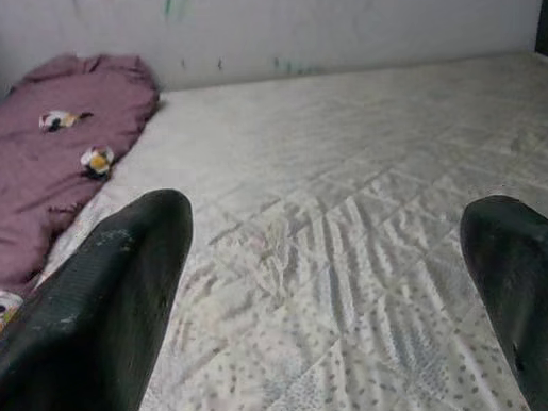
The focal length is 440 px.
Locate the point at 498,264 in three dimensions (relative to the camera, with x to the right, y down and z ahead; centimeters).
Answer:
(4.6, 1.2, 8.6)

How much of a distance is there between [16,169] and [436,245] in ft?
2.905

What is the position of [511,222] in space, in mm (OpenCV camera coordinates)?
(47, 3, 84)

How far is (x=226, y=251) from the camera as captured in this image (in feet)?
2.260

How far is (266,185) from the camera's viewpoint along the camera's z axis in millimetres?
835

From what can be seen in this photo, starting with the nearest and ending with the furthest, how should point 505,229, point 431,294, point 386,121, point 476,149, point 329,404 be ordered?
point 505,229
point 329,404
point 431,294
point 476,149
point 386,121

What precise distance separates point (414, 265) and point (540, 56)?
3.319 feet

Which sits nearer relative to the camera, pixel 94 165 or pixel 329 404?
pixel 329 404

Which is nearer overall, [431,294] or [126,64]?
[431,294]

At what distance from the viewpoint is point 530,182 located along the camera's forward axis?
0.730 meters

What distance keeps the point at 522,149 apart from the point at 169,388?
0.757 metres

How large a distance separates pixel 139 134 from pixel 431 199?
0.750 meters

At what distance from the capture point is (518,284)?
0.078 m

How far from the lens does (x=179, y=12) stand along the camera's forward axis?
50.69 inches

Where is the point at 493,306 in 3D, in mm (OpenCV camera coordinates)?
(47, 21, 90)

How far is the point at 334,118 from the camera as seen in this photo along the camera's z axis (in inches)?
41.61

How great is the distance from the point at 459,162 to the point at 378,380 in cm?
50.2

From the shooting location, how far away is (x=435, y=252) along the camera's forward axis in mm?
619

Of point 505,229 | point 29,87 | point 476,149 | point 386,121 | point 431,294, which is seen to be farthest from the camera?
point 29,87

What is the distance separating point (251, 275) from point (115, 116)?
72.8cm

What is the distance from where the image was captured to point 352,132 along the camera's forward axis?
981 mm

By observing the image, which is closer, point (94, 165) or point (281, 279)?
point (281, 279)

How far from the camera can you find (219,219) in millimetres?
764
